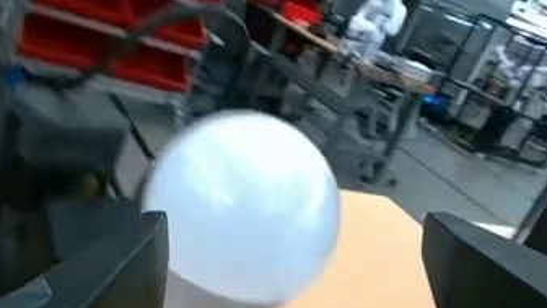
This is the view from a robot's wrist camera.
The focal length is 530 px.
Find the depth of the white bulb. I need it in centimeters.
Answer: Around 14.5 centimetres.
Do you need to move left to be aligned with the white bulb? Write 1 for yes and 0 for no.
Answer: 1
